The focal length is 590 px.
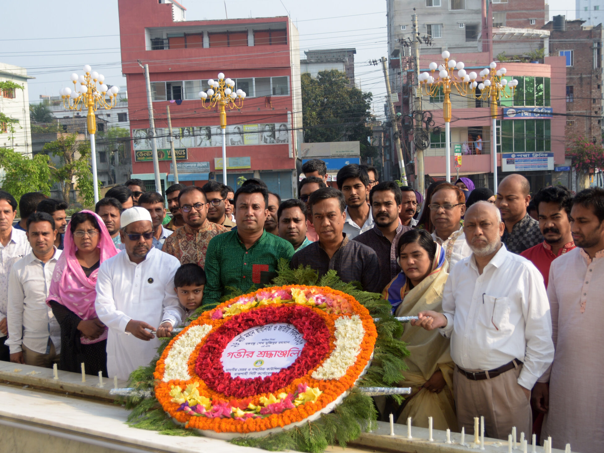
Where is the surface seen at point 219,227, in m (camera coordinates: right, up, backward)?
(-0.71, -0.01, -5.06)

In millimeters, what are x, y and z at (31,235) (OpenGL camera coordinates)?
(-1997, -64, -4357)

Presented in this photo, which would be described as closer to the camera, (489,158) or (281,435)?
(281,435)

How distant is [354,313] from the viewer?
330 centimetres

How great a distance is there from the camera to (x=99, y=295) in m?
3.77

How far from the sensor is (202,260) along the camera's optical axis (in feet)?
15.3

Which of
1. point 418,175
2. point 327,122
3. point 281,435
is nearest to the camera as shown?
point 281,435

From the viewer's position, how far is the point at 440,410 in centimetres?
327

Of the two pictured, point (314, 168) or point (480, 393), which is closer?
point (480, 393)

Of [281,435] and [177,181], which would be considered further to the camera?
[177,181]

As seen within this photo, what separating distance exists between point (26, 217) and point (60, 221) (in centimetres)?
29

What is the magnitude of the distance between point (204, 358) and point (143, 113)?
105 feet

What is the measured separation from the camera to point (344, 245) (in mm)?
3784

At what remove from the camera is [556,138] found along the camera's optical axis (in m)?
33.7

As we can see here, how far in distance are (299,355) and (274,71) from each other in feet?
103

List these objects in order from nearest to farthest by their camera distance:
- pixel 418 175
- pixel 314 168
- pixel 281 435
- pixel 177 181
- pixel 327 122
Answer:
pixel 281 435 < pixel 314 168 < pixel 418 175 < pixel 177 181 < pixel 327 122

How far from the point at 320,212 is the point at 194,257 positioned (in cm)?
141

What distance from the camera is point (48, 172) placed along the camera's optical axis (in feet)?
83.5

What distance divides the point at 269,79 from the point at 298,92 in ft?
10.6

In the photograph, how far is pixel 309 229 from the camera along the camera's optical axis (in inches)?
205

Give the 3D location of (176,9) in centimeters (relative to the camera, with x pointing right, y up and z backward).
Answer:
(-738, 1277, -3491)

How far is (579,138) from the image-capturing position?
36.1 m

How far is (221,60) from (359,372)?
105ft
